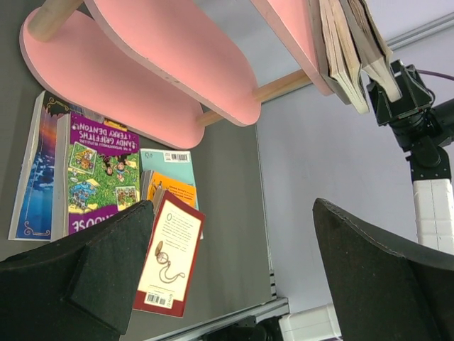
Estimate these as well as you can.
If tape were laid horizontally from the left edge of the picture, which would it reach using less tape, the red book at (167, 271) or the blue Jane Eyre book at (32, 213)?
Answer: The blue Jane Eyre book.
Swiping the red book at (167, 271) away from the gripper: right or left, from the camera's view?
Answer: Left.
